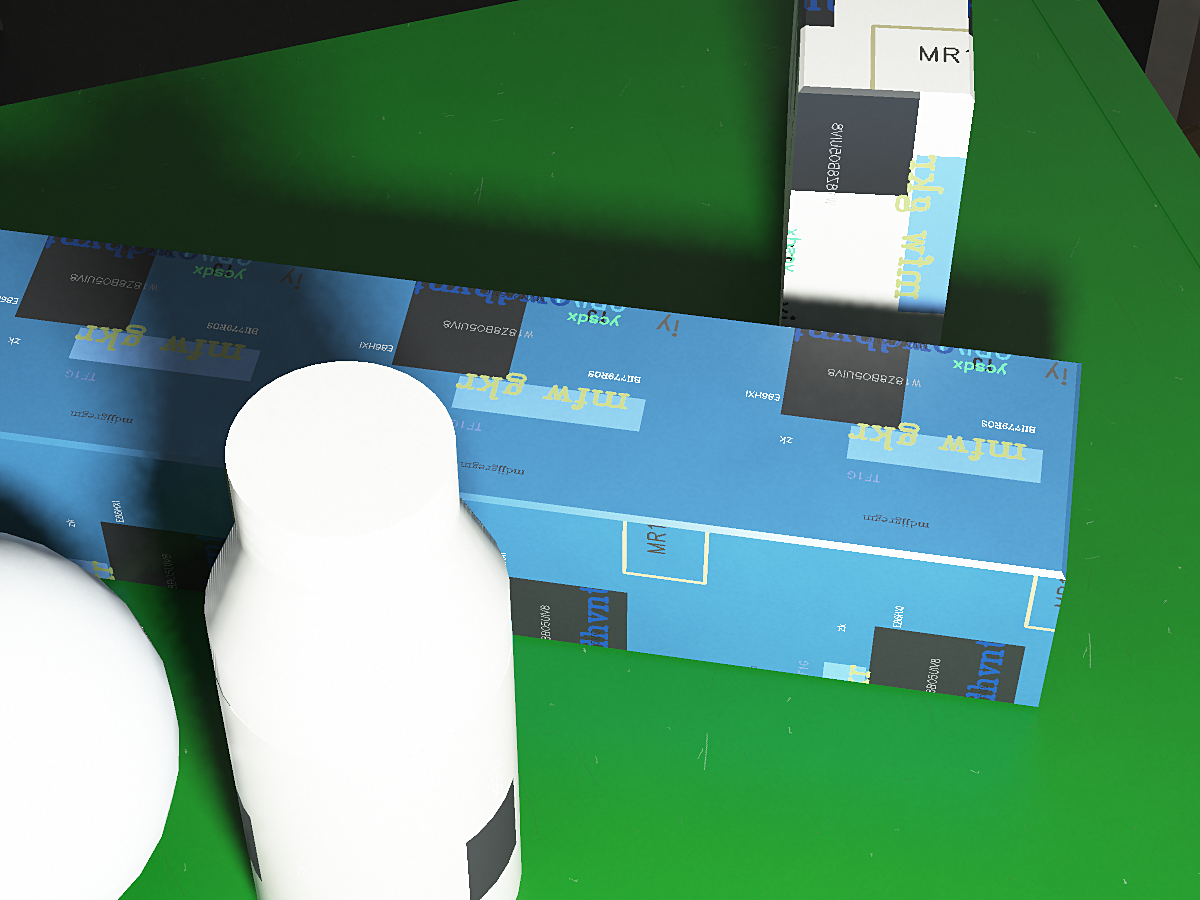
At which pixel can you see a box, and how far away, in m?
(875,164), 0.459 m

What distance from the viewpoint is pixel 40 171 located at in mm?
536

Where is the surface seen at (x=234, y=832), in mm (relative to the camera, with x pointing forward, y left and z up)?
(438, 59, -62)

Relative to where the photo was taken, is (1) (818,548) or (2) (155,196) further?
(2) (155,196)

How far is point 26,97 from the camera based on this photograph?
2.636m

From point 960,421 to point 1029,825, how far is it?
66 millimetres

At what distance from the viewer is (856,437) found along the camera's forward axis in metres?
0.443

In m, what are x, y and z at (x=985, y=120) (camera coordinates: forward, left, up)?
(0.545, -0.077, 0.066)

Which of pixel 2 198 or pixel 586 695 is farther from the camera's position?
pixel 2 198

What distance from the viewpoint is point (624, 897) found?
1.411 feet

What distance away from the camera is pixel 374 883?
0.396 meters

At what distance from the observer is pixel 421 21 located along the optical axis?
56.4 centimetres

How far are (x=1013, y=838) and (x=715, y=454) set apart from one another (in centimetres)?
7.8

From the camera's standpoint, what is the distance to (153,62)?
2.669 metres

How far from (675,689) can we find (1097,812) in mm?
72

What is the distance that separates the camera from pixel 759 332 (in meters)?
0.458

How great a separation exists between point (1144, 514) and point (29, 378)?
7.66 inches

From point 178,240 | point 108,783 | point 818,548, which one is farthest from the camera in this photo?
point 178,240
